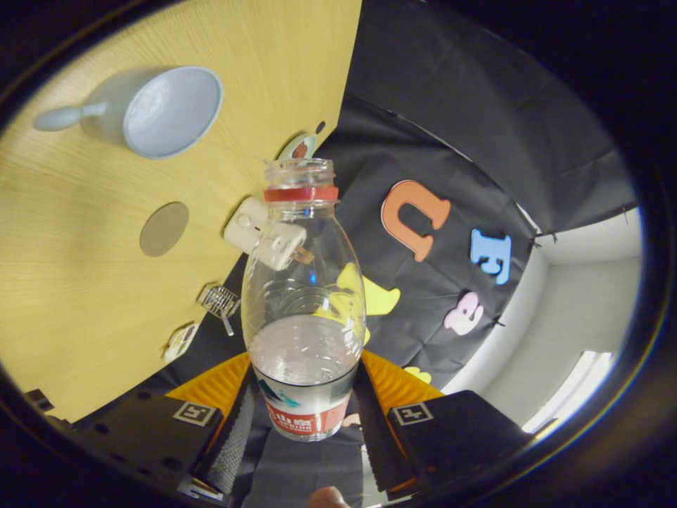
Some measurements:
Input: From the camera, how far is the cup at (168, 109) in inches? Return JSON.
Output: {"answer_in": 3.6}
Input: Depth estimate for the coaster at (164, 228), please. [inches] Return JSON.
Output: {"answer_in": 11.4}
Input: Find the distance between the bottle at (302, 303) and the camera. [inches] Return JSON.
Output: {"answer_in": 3.6}
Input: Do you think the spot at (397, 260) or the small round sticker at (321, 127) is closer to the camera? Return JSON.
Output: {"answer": "small round sticker at (321, 127)"}
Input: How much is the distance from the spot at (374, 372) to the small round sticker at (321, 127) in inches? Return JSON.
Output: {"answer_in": 30.1}
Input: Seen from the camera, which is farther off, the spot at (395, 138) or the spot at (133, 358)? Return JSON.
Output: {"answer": "spot at (395, 138)"}
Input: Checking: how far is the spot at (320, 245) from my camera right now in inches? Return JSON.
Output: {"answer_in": 3.7}
